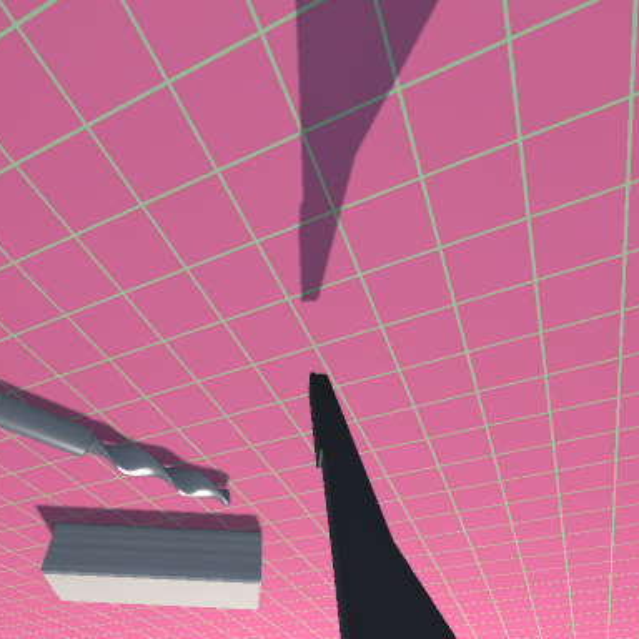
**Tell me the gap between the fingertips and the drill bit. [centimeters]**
6.4 cm

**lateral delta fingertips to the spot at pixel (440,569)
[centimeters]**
Right 14.0 cm

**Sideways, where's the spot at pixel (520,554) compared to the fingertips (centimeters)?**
Right 17.7 cm

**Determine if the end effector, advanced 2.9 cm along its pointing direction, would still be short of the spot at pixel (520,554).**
No

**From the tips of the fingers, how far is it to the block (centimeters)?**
14.3 cm

